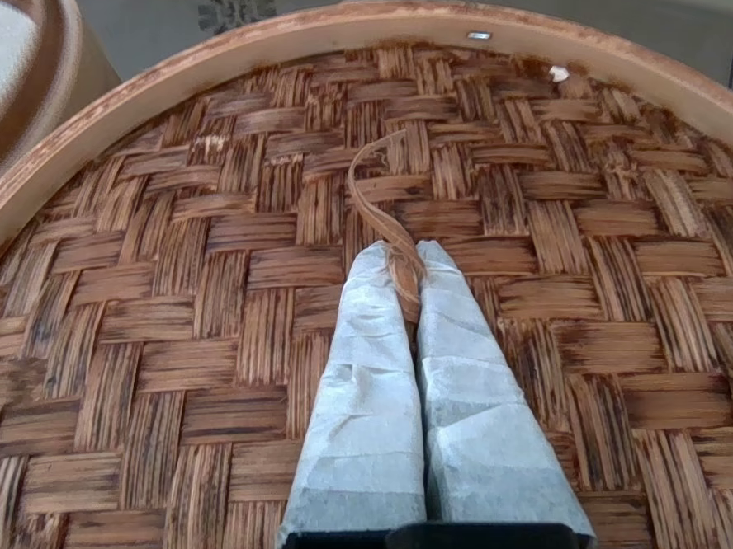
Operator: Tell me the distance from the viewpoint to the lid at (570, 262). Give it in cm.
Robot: I'd estimate 14.3 centimetres.
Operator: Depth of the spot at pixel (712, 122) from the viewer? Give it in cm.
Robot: Its depth is about 16.6 centimetres.
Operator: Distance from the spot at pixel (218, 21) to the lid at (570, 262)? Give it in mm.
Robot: Somewhere around 492 millimetres.
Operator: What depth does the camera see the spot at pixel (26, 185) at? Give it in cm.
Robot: Looks like 16.5 centimetres.
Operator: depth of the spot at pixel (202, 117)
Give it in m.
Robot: Close to 0.184 metres.
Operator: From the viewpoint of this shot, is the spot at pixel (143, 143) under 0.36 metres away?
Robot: Yes.
